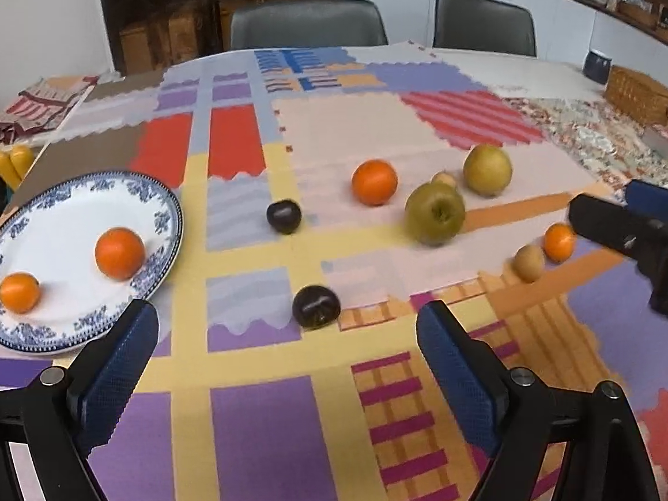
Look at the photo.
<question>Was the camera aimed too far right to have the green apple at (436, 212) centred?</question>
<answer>no</answer>
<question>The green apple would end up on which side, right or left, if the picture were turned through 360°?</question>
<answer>right</answer>
